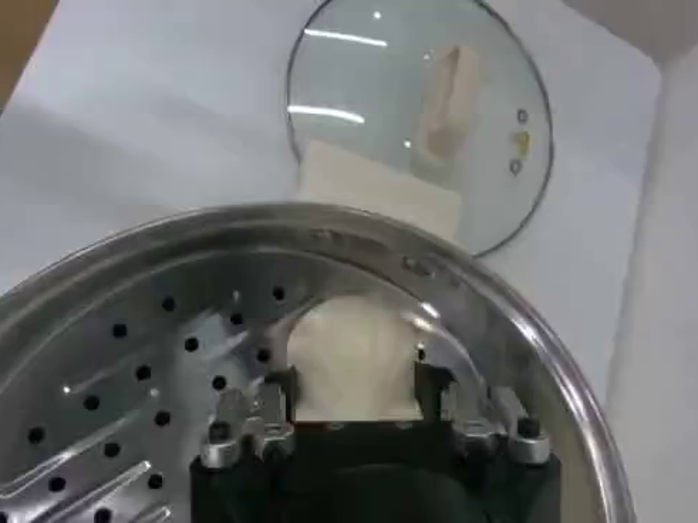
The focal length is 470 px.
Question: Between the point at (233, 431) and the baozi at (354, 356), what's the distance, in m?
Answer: ~0.076 metres

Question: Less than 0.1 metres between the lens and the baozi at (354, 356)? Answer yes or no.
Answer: no

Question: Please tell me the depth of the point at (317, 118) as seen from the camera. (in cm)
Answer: ~41.9 centimetres

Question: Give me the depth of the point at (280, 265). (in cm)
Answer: ~22.2 centimetres

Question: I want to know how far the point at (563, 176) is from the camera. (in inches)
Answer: ~19.5 inches

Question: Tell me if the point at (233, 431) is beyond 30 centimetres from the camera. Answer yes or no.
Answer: no

